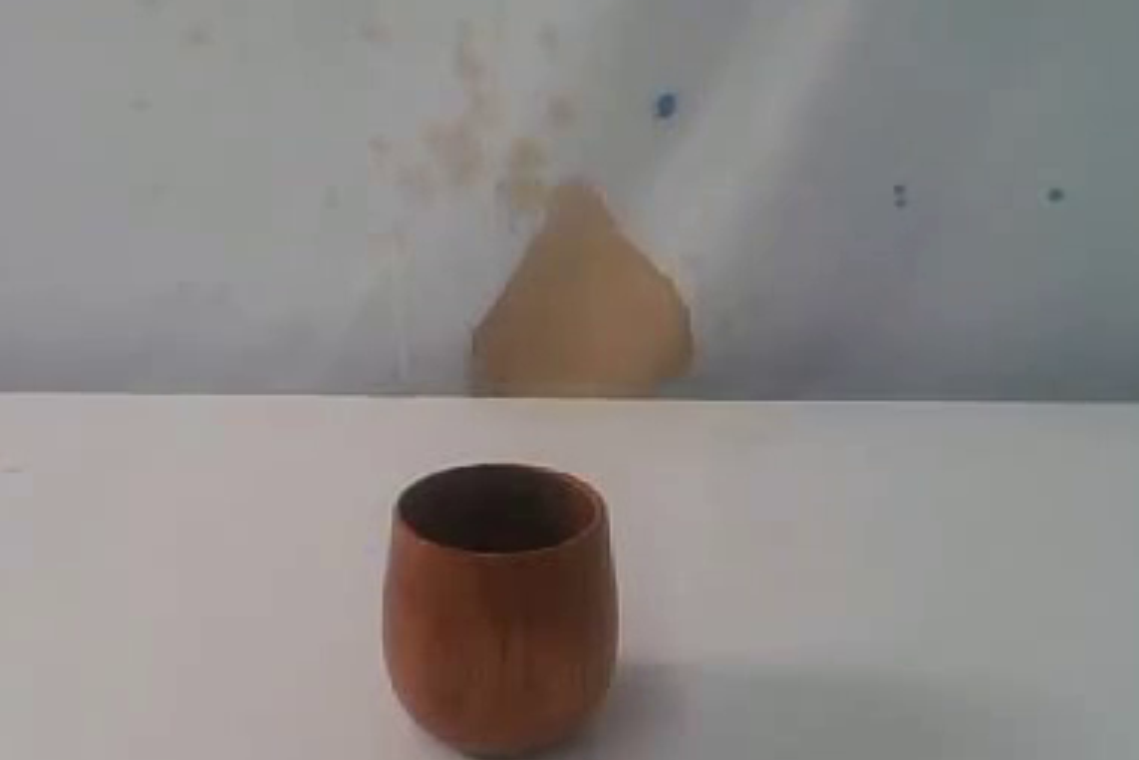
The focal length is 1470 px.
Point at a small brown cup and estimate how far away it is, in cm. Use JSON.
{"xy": [497, 596], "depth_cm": 42.6}
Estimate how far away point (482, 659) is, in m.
0.436
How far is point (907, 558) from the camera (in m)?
0.585
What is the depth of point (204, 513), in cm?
64.5
